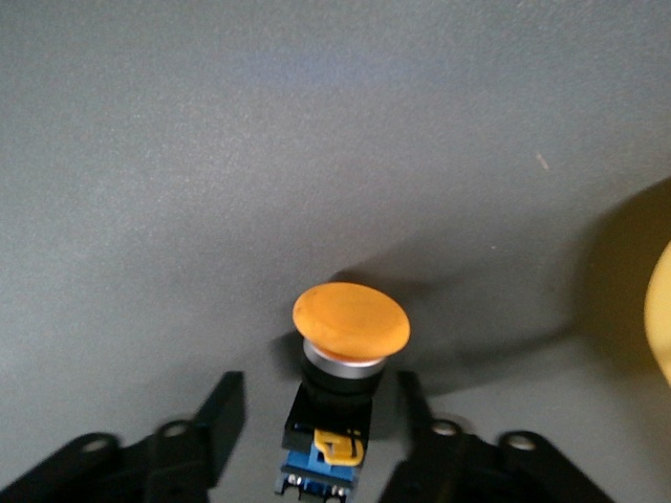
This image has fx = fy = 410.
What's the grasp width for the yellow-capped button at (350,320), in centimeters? 3.7 centimeters.
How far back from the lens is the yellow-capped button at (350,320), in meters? 0.127 meters.
